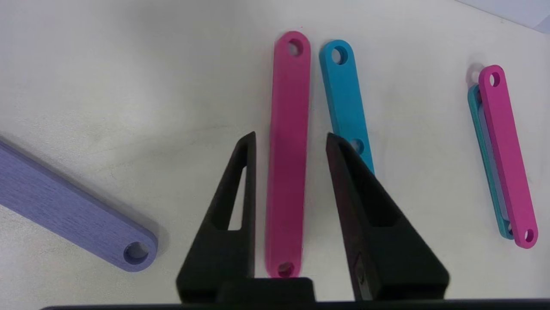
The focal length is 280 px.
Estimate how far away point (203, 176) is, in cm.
13.8
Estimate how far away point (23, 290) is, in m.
0.117
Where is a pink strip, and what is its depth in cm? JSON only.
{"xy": [291, 63], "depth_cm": 14.0}
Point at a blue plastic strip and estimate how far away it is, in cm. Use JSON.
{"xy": [340, 80], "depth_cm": 15.1}
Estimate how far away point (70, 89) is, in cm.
12.0
